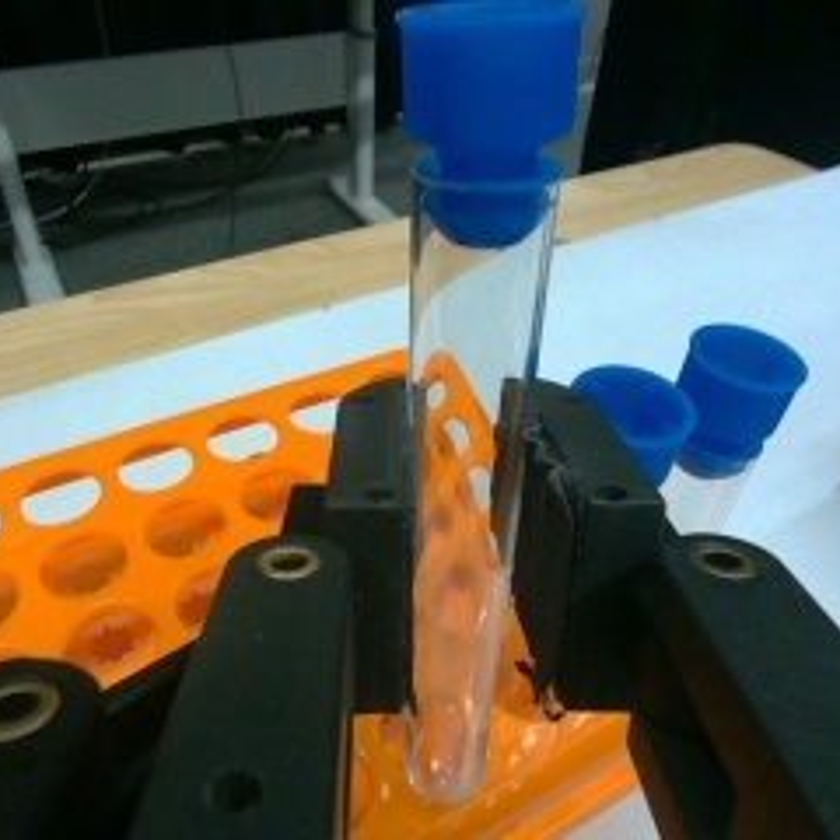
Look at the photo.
Reading the picture as a north-up map, is the blue-capped tube at pixel 488,50 further north than the blue cap at pixel 740,376?
(A) yes
(B) no
Answer: (A)
If the items were listed from top to bottom as they appear in the image, would the blue-capped tube at pixel 488,50 come after the blue cap at pixel 740,376?
(A) yes
(B) no
Answer: (B)
An arm moving in from the image's left side grabs the first object it reaches horizontally. Which is it, the blue cap at pixel 740,376 or the blue-capped tube at pixel 488,50?
(A) the blue cap
(B) the blue-capped tube
Answer: (B)
To tow the blue-capped tube at pixel 488,50 over to the blue cap at pixel 740,376, which way should the robot drag it, right or left?
(A) left
(B) right
Answer: (B)
